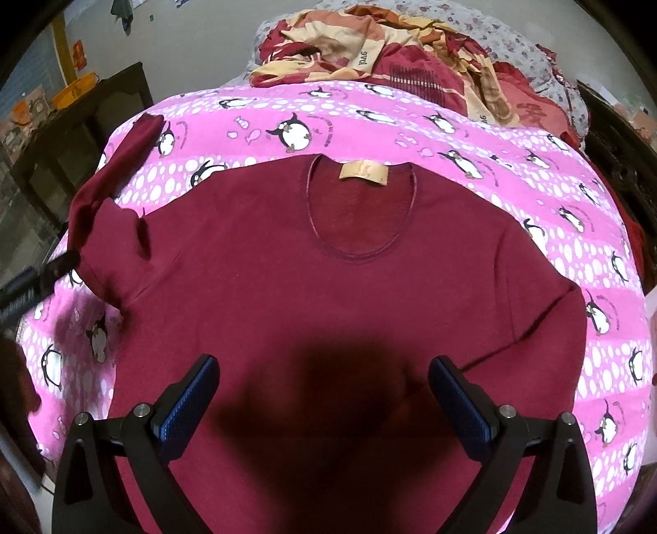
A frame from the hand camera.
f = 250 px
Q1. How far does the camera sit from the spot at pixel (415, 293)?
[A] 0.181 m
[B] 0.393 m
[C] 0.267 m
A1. A

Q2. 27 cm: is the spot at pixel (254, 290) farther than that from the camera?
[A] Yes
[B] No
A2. B

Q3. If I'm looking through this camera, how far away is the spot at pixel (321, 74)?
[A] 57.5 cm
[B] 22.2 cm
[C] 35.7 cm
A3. C

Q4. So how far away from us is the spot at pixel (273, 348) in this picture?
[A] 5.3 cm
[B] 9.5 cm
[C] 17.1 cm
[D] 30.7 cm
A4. C

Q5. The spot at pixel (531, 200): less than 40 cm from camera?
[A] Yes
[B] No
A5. A

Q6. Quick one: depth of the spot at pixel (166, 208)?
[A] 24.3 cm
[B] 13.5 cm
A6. A

